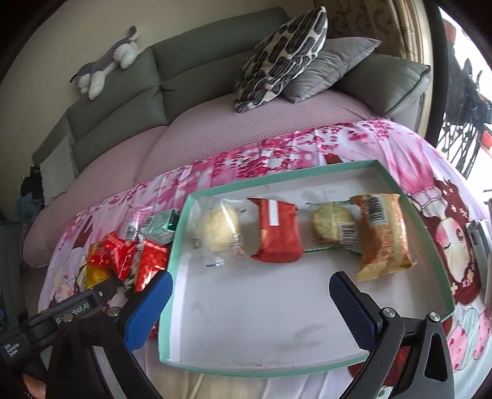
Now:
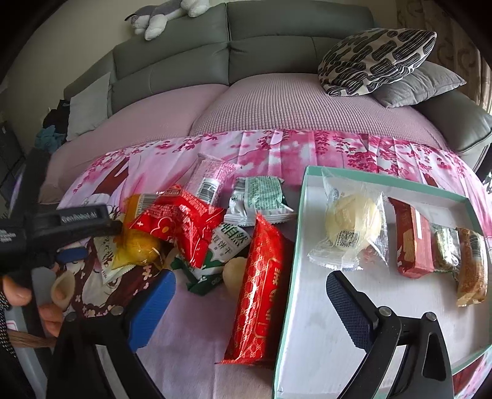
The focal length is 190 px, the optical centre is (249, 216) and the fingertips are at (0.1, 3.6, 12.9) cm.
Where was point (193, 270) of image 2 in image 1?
[124, 283]
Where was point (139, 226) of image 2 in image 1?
[92, 262]
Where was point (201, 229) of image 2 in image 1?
[124, 257]
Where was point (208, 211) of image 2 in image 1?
[125, 245]
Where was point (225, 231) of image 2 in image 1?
[138, 255]
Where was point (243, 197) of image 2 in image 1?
[145, 230]
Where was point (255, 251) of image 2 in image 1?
[142, 264]
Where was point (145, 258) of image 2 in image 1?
[99, 282]
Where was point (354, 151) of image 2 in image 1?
[247, 162]
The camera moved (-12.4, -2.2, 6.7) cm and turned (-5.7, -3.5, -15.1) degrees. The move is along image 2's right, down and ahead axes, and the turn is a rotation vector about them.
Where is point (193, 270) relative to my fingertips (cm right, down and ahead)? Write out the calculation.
In image 1: (124, 283)
Lens distortion: too large to triangulate
Estimated depth: about 15.4 cm
Right of the camera: about -4.8 cm
Down from the camera: about 4.7 cm
Offset = (right, down, depth) - fingertips = (-4.8, 4.7, 15.4) - (0.1, 3.6, 12.9) = (-4.9, 1.1, 2.5) cm
Is that point where the fingertips would close? no
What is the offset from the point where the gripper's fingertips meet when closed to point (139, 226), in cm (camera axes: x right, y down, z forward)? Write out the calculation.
In image 1: (92, 262)
Lens distortion: too large to triangulate
Estimated depth: about 14.8 cm
Right of the camera: about -9.8 cm
Down from the camera: about 0.9 cm
Offset = (right, down, depth) - fingertips = (-9.8, 0.9, 14.8) - (0.1, 3.6, 12.9) = (-9.9, -2.7, 1.9) cm
Is that point where the fingertips would close? no
